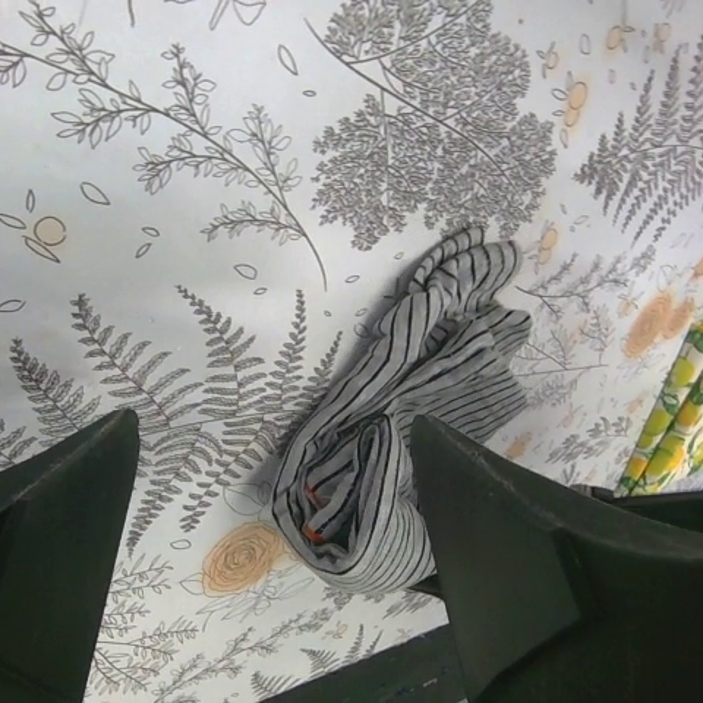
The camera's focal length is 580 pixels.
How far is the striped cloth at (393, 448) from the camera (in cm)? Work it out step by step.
True size ~ 15.0 cm
Endpoints: (324, 579), (503, 243)
Apparent size = sqrt((503 - 324)**2 + (579 - 243)**2) = 381 px
Distance from the camera = focal length * true size / apparent size = 580 * 15.0 / 381 = 22.8 cm
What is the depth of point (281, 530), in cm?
22.6
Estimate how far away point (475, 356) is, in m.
0.23
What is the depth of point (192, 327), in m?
0.17
